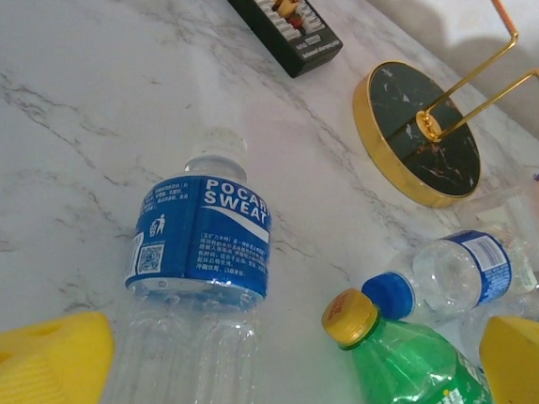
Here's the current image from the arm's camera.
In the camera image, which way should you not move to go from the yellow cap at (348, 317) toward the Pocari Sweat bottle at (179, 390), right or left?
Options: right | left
right
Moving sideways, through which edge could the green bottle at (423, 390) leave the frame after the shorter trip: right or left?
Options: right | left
right
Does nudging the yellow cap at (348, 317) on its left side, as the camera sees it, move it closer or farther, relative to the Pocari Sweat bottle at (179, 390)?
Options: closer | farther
farther
